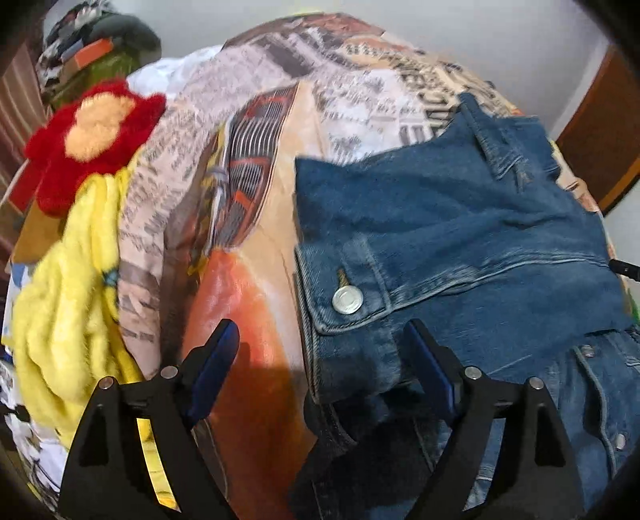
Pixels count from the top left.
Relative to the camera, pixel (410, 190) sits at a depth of 7.4 in.
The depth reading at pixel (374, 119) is 9.8 in.
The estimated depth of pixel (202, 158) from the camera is 8.7 in.
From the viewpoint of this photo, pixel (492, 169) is 8.0 in away.
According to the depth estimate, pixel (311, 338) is 5.4 in from the camera.
